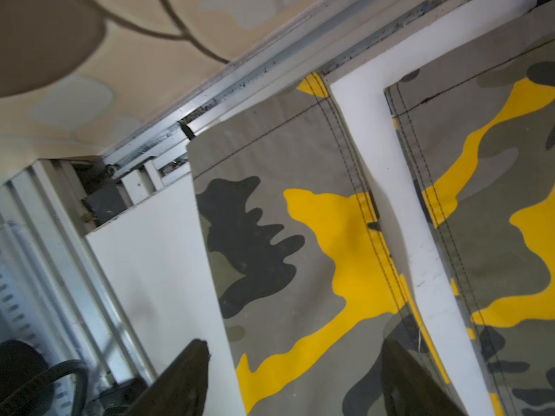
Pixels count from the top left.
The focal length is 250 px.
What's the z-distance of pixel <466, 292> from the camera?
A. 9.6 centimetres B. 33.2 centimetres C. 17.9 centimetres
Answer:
C. 17.9 centimetres
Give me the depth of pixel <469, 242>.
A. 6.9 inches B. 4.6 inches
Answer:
A. 6.9 inches
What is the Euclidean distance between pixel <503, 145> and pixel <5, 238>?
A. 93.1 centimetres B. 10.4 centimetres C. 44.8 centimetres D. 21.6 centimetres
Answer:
C. 44.8 centimetres
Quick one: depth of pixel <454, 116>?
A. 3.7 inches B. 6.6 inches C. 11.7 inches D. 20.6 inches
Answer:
B. 6.6 inches
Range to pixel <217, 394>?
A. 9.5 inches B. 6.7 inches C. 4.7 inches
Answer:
A. 9.5 inches
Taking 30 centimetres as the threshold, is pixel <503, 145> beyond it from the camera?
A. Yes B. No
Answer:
B. No
